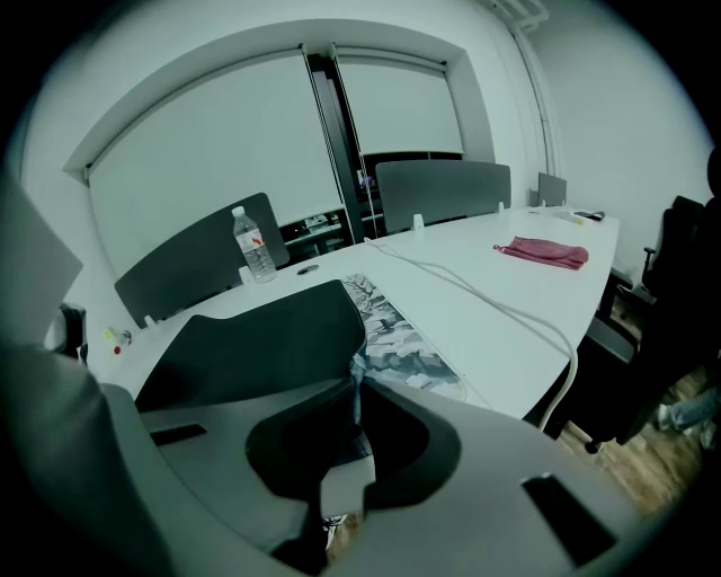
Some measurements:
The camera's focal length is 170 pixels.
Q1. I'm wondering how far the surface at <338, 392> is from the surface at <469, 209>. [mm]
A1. About 872 millimeters.

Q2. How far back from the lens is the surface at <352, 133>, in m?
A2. About 0.625 meters.

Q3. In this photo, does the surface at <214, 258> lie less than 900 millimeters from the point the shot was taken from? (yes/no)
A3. Yes.

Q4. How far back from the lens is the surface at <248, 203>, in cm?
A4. About 42.3 centimeters.

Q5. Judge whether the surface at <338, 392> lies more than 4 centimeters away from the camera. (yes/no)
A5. Yes.

